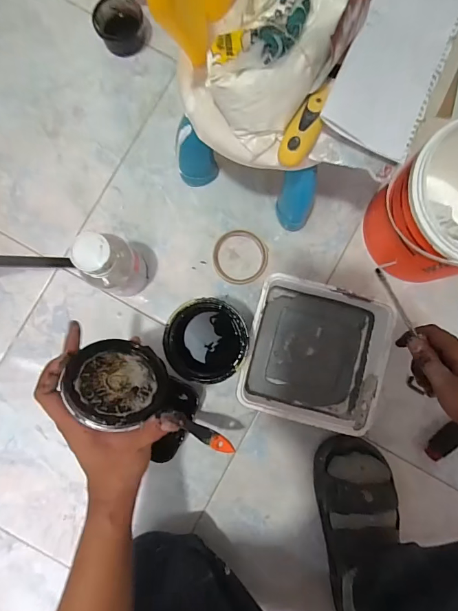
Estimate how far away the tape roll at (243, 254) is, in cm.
60.4
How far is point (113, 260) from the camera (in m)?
0.496
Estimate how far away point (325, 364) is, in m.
0.541
